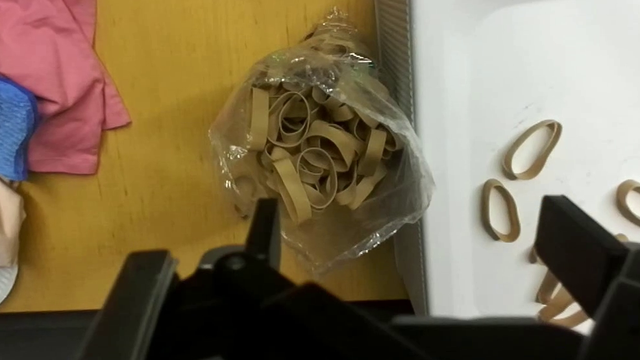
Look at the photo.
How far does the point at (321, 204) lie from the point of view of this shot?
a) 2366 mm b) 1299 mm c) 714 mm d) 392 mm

d

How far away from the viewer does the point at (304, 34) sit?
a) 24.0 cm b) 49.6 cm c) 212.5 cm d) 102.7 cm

b

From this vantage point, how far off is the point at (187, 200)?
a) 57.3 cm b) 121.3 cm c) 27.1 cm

a

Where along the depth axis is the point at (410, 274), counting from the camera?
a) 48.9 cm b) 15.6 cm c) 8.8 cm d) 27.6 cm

a

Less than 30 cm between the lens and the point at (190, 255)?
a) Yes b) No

b

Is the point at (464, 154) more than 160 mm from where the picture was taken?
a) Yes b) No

a

